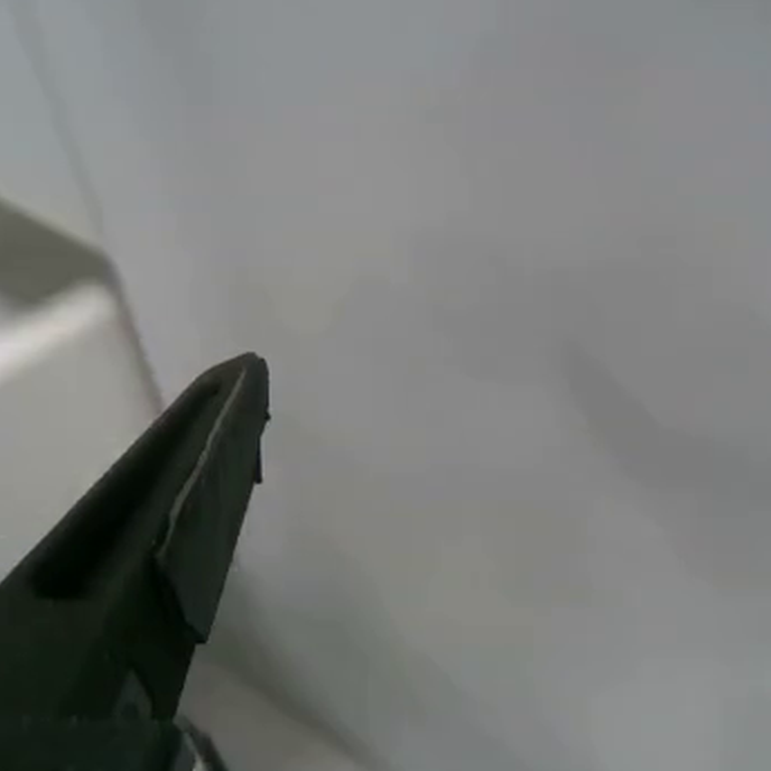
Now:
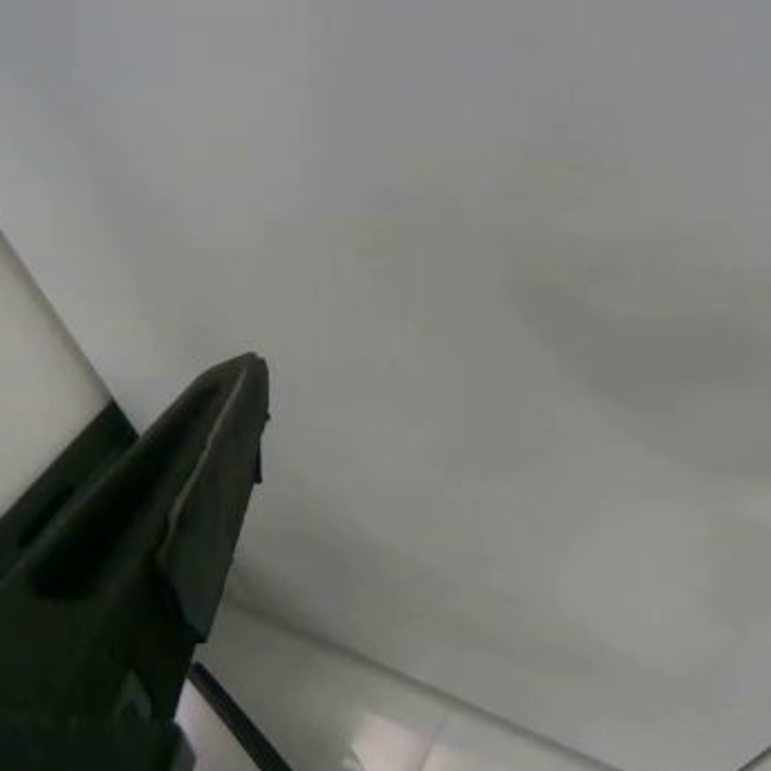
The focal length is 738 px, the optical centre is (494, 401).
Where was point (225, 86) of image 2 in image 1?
[364, 240]
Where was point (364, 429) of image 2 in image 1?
[414, 538]
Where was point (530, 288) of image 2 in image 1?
[597, 447]
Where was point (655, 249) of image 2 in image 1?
[716, 437]
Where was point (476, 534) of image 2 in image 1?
[500, 655]
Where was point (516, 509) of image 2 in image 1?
[544, 639]
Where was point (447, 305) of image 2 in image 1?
[517, 448]
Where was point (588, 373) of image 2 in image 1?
[636, 529]
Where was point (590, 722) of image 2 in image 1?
out of view
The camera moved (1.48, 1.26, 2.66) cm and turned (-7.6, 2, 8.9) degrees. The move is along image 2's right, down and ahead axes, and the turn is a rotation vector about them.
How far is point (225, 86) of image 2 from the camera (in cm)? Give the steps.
Same point in image 1: (364, 240)
Lens distortion: small
With the camera's turn undone = (364, 240) rotated by (7.6, -2, -8.9) degrees = (300, 158)
Parallax in x = 300 - 225 = 75 px
Pixels from centre = 300 - 494 = -194 px
Depth = (focal length * move right - pixels from centre * move ahead) / parallax = (738 * 1.48 - (-194) * 2.66) / 75 = (1092.24 - (-516.04)) / 75 = 1608.28 / 75 = 21.4 cm
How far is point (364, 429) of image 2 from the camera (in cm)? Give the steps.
Same point in image 1: (414, 538)
Lens distortion: small
With the camera's turn undone = (414, 538) rotated by (7.6, -2, -8.9) degrees = (404, 452)
Parallax in x = 404 - 364 = 40 px
Pixels from centre = 404 - 494 = -90 px
Depth = (focal length * move right - pixels from centre * move ahead) / parallax = (738 * 1.48 - (-90) * 2.66) / 40 = (1092.24 - (-239.4)) / 40 = 1331.64 / 40 = 33.3 cm
